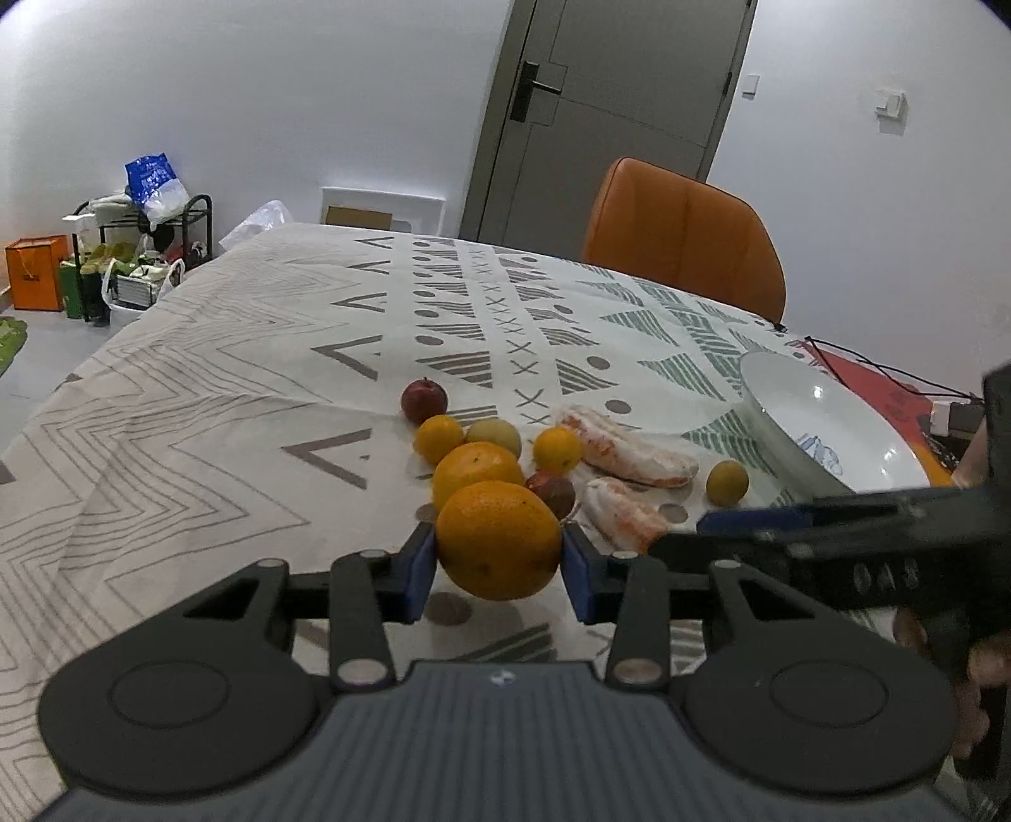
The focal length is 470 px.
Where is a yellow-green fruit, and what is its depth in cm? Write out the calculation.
Position in the image: (493, 429)
Opposite edges: (471, 426), (521, 442)
Span in pixels = √((521 − 471)² + (442 − 426)²) = 52 px
Actual span ≈ 2.6 cm
Distance = focal length × actual span ÷ span in pixels = 470 × 2.6 ÷ 52 = 23.5 cm
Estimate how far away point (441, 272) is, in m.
0.438
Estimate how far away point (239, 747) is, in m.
0.040
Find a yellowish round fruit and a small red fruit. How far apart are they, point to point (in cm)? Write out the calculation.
Yellowish round fruit: at (496, 535), depth ≈ 13.5 cm
Small red fruit: at (423, 401), depth ≈ 24.5 cm
Offset in the image plane ≈ 5.9 cm
Depth offset = 24.5 − 13.5 = 11.0 cm
Straight-line distance = √(offset in the image plane² + depth offset²) = √(5.9² + 11.0²) = 12.5 cm
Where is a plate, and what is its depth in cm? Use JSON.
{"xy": [823, 435], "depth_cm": 35.0}
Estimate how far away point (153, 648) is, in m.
0.053
